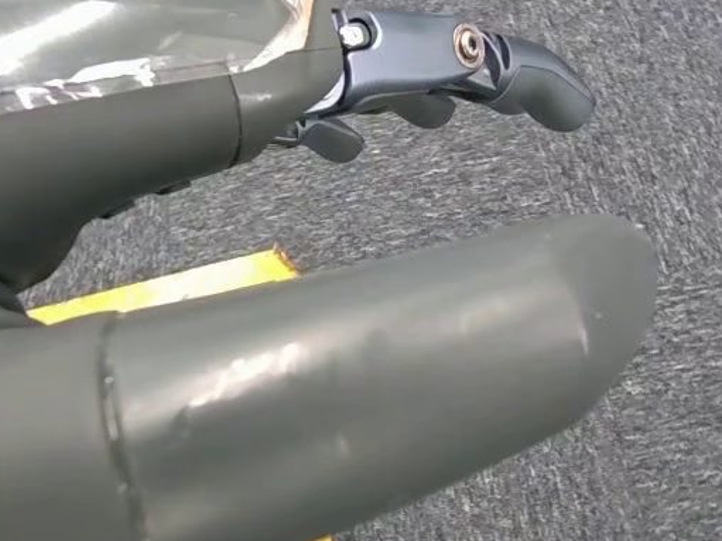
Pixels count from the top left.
> What's the camera's distance to point x=420, y=202? Report lengths in inches. Digits only.
18.0
> Given point x=232, y=222 and point x=379, y=536, return the one farther from the camera.
point x=232, y=222
> I need to know which of point x=712, y=325 and point x=130, y=260 is farther from the camera.
point x=130, y=260
> distance from point x=379, y=536 to point x=308, y=250? Report lengths in inches. Digits only.
8.0
> How far is point x=712, y=325 to point x=232, y=222? Report lengths in inches. Digits only.
14.1
> Say how far point x=130, y=260 is from point x=580, y=170. Report lengths in inches. Digits only.
13.5
> What's the camera's distance to point x=308, y=250? Report lengths in inches. Digits only.
18.1
